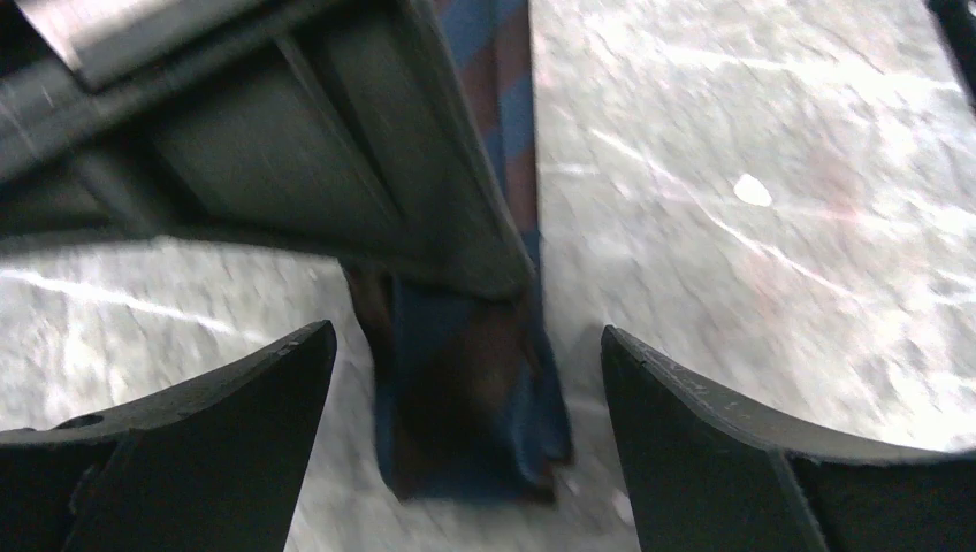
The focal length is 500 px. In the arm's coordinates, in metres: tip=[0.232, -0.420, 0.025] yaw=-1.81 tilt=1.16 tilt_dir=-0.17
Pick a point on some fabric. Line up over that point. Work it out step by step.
Fabric: pixel (472, 420)
Where the gripper would land: (469, 339)
Error right in the image ≈ 0.002 m
Error up in the image ≈ -0.024 m
Image right, in the arm's axes = (cos(yaw), sin(yaw)) = (cos(-1.81), sin(-1.81)) = (-0.237, -0.972)
Image up, in the arm's axes = (-sin(yaw), cos(yaw)) = (0.972, -0.237)
Move = error right · image right + error up · image up = 0.002 · (-0.237, -0.972) + (-0.024) · (0.972, -0.237) = (-0.024, 0.004) m
Target = tip + move = (0.232, -0.420) + (-0.024, 0.004) = (0.208, -0.416) m
Distance to move = √((-0.024)² + 0.004²) = 0.024 m
Lined up already (within 0.02 m)? 0.024 ≥ 0.02, so no
